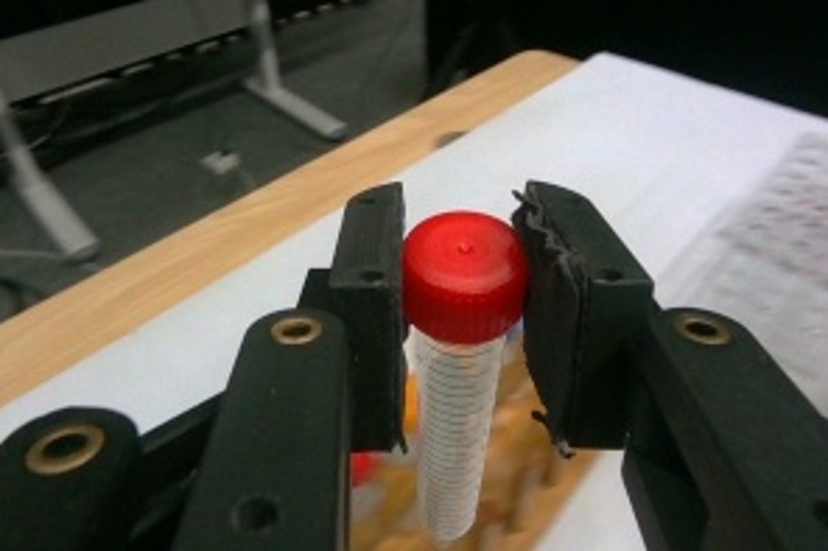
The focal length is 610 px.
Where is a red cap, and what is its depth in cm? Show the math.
Location: (465, 278)
Opposite edges: (465, 213), (465, 342)
Apparent size = 342 - 213 = 129 px
Real size ≈ 2.1 cm
Distance from the camera = focal length * real size / apparent size = 610 * 2.1 / 129 = 9.9 cm
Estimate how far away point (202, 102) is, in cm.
196.7
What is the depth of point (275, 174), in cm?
162.6
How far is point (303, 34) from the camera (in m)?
2.393
